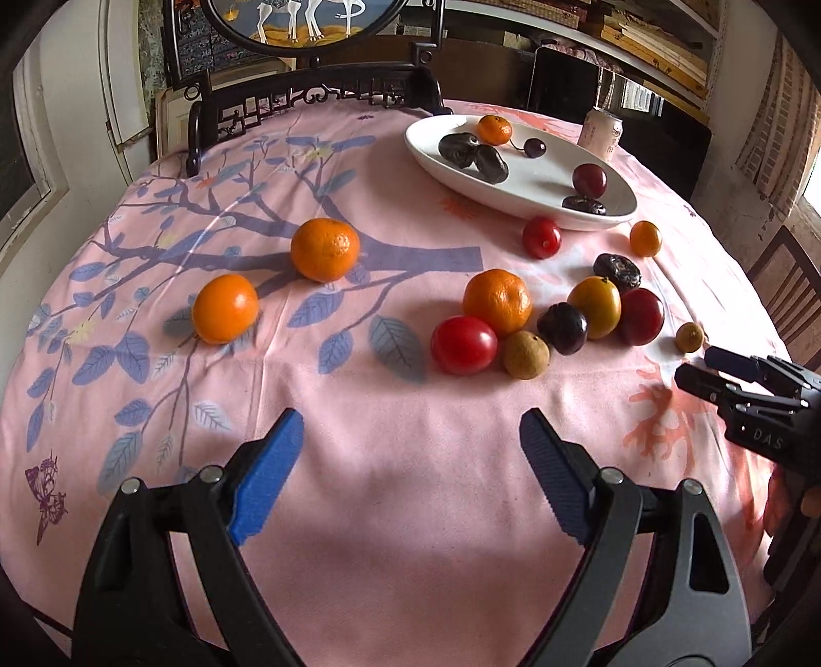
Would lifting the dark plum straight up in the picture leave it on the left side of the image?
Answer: no
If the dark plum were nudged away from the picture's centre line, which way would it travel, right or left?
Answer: right
